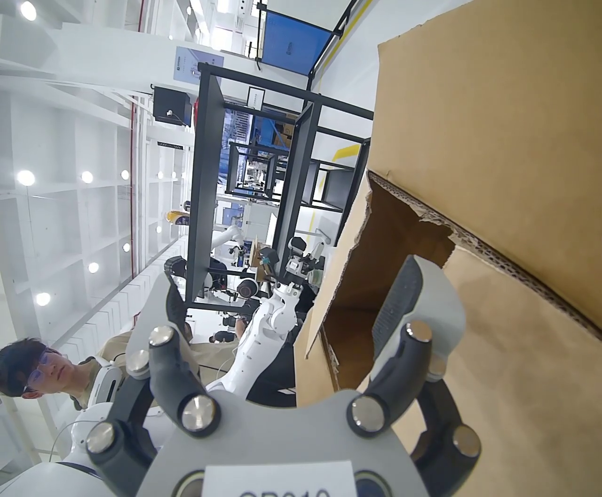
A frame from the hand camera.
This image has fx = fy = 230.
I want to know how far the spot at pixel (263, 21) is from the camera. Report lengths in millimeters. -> 2725 millimeters
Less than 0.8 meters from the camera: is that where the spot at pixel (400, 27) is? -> no
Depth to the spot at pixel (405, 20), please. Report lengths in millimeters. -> 1476 millimeters
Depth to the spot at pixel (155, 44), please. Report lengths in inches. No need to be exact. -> 122 inches
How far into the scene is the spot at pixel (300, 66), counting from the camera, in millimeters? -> 3483 millimeters
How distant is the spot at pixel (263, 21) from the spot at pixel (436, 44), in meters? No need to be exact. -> 3.81 meters
